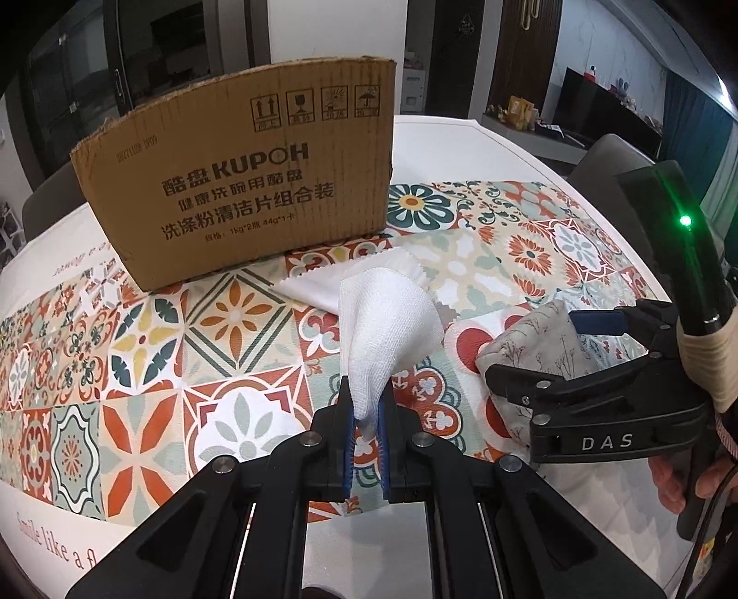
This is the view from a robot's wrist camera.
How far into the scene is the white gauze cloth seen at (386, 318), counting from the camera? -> I'd say 117 mm.
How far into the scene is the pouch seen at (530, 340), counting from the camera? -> I'd say 156 mm.
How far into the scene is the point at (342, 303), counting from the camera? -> I'd say 142 mm.
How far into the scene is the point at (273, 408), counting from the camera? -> I'd say 158 mm.
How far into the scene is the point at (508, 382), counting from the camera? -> I'd say 133 mm.
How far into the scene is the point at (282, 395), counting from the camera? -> I'd say 163 mm.
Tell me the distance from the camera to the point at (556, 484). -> Roughly 126 mm.
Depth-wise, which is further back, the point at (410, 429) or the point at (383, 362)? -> The point at (383, 362) is further away.
